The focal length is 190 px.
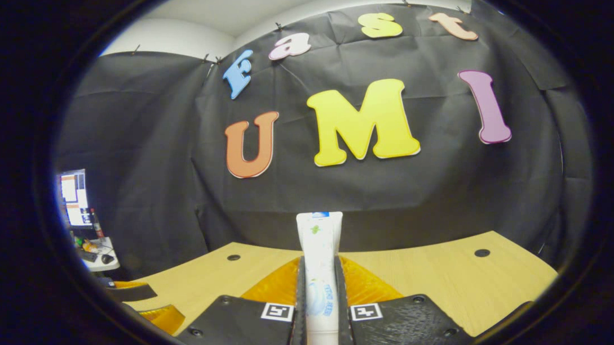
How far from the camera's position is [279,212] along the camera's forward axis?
60.1cm

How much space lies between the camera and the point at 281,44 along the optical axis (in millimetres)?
760

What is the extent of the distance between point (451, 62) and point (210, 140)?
3.755 feet

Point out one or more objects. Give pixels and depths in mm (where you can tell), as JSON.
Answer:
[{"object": "monitor", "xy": [74, 193]}, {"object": "toothpaste tube", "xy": [318, 245], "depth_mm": 134}]

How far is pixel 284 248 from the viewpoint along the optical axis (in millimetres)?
606

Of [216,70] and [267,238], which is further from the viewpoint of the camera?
[216,70]

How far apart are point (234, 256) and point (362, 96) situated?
2.609 ft

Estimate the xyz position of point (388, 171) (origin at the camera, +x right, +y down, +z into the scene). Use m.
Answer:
(0.233, -0.003, 0.484)

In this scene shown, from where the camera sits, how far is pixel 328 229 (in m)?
0.14

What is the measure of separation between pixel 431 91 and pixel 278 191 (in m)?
0.66

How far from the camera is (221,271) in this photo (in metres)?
0.45

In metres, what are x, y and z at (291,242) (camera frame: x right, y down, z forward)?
(-0.060, 0.280, 0.592)

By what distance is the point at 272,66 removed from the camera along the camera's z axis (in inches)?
29.84

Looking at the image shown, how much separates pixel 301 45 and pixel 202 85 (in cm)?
74.1

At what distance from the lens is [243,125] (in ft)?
2.45

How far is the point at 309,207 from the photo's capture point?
56.3 cm

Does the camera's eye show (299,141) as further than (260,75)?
No
